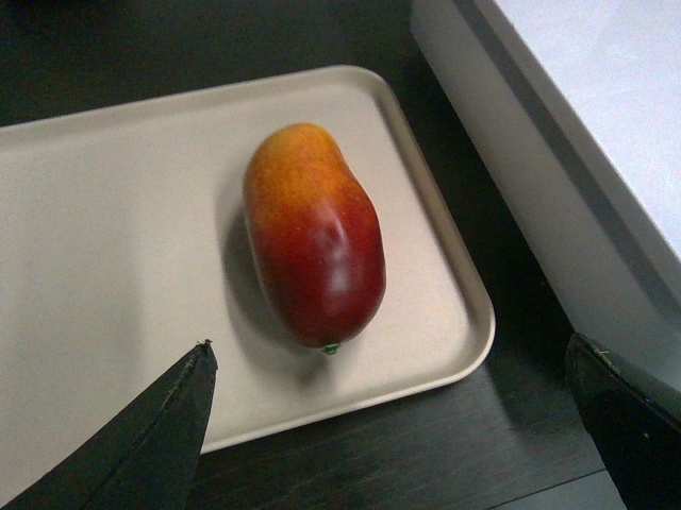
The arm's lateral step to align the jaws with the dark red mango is 0.9in left.
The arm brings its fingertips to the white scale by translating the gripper 3.3in right, 1.2in up and 3.4in forward.
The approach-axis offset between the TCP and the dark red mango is 3.3in.
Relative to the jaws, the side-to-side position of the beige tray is 5.7in left.
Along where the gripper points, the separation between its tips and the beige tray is 5.4in.
